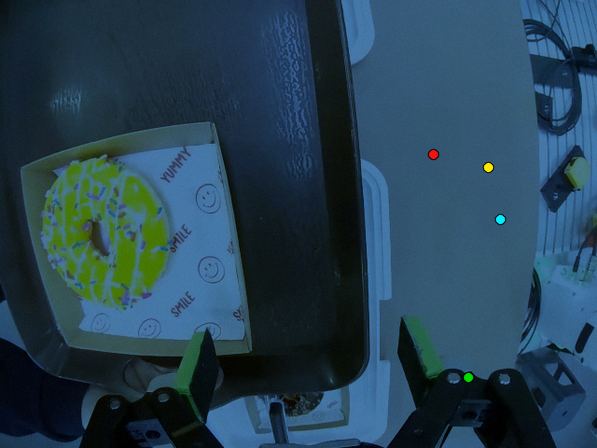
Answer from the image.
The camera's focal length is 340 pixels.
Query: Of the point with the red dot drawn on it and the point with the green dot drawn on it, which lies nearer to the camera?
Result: the point with the green dot drawn on it
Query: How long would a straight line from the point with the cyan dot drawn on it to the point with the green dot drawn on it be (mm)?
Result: 403 millimetres
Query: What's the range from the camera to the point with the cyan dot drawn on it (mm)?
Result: 417 millimetres
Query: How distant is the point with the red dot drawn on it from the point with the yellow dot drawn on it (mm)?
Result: 86 millimetres
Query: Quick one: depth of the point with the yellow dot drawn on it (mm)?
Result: 400 millimetres
